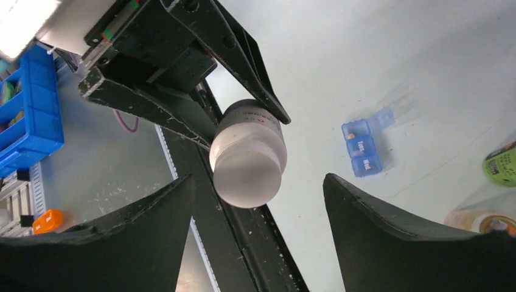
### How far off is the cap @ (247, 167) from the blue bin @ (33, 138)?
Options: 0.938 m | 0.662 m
0.662 m

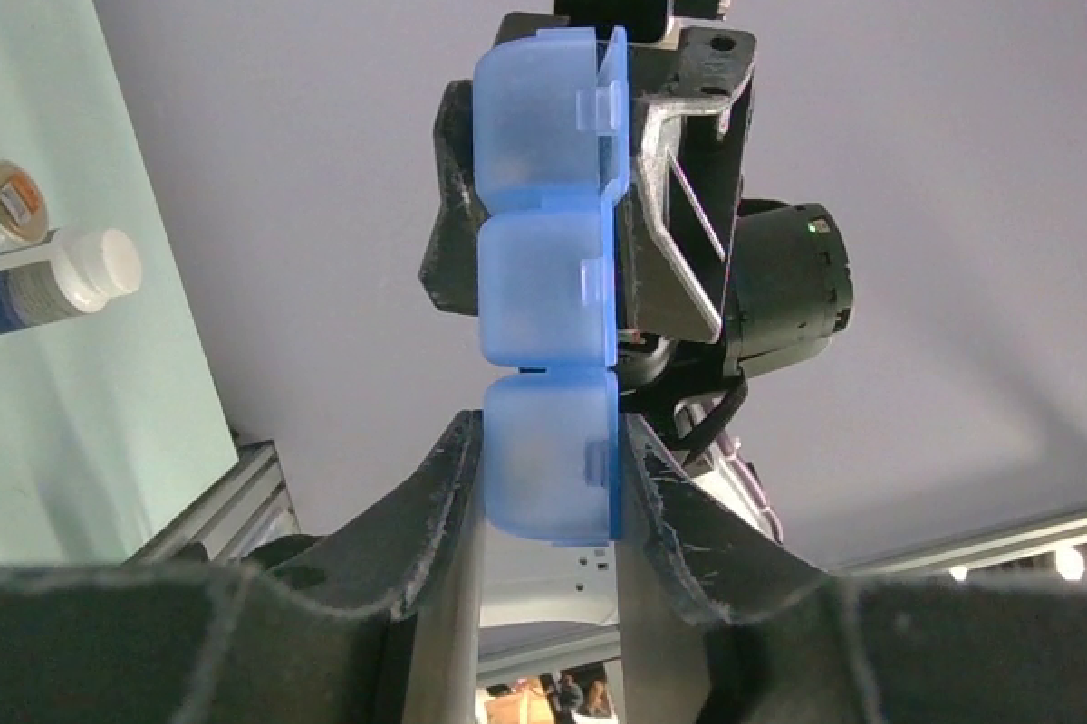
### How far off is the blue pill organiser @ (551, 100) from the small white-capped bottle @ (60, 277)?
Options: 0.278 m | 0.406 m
0.406 m

